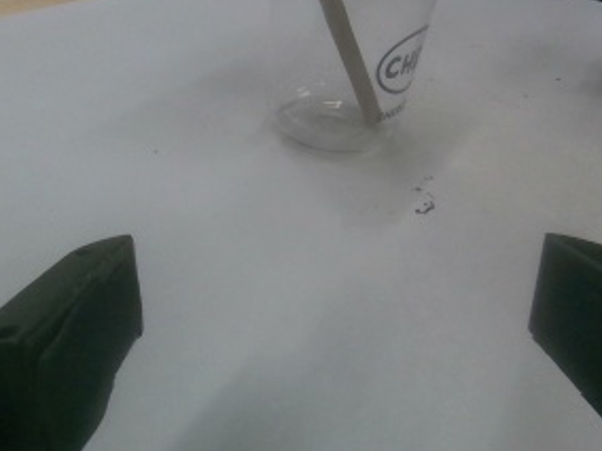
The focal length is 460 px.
> Find the real distance, not the image one, between the spot at (499,225) and the spot at (299,253). Reply in plain English.
The estimated distance from the spot at (299,253) to the spot at (499,225) is 95mm.
> nearer the camera? the spot at (327,26) or the spot at (564,356)
Reply in plain English.
Looking at the spot at (327,26) and the spot at (564,356), what sits nearer the lens is the spot at (564,356).
> Find the depth of the spot at (299,253). Reply in plain English.
The spot at (299,253) appears at a camera distance of 185mm.
> Which one is deeper in the image, the spot at (329,246) or the spot at (554,282)? Reply in plain English.
Of the spot at (554,282) and the spot at (329,246), the one farther from the camera is the spot at (329,246).
> How far is the spot at (174,140) from me, looking through this camera? Reply in plain English.
The camera sees the spot at (174,140) at a depth of 228mm.
> In this picture, how far from the camera is the spot at (499,225)? Reply in plain English.
The depth at the spot at (499,225) is 212mm.
